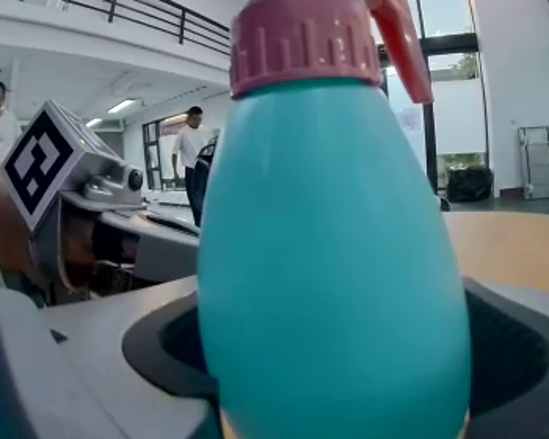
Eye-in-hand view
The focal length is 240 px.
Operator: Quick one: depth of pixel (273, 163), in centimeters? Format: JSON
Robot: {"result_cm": 14}
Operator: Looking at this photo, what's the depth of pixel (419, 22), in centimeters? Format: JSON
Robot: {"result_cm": 242}
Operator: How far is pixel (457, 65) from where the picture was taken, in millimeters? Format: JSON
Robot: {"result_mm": 2366}
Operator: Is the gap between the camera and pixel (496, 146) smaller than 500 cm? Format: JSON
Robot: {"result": true}
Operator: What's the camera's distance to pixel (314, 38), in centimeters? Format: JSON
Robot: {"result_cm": 11}
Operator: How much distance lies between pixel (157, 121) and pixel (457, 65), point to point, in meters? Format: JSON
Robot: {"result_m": 7.47}
